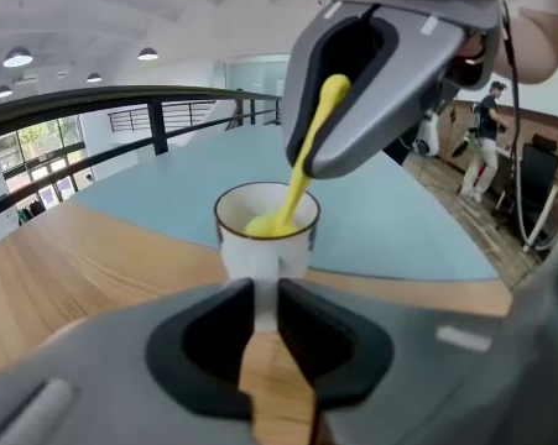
farther-by the spot at (233, 36) vs the spot at (382, 36): 3191 mm
distance from camera to the spot at (304, 52): 85 mm
lens-to-spot at (371, 188) distance: 393 mm
the spot at (172, 82) farther than the spot at (318, 120) by: 3994 mm
